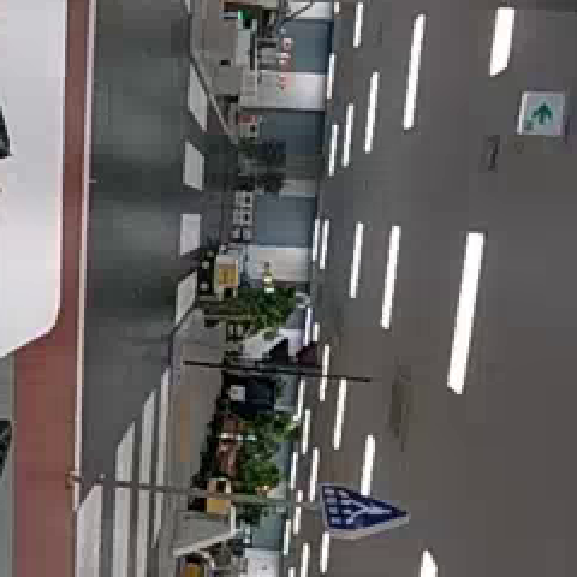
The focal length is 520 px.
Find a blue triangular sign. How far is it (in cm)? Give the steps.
Location: (361, 510)
Endpoints: (321, 508), (399, 524)
Span in pixels = sqrt((399 - 321)**2 + (524 - 508)**2) = 80 px
Physical span ~ 42.9 cm
Depth = focal length * physical span / span in pixels = 520 * 42.9 / 80 = 278.9 cm
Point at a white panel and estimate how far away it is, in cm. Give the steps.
Location: (542, 114)
Endpoints: (520, 114), (563, 114)
Span in pixels = 563 - 520 = 43 px
Physical span ~ 22.5 cm
Depth = focal length * physical span / span in pixels = 520 * 22.5 / 43 = 272.1 cm
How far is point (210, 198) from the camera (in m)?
9.727
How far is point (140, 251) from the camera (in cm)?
466.8
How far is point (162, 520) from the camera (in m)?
6.667
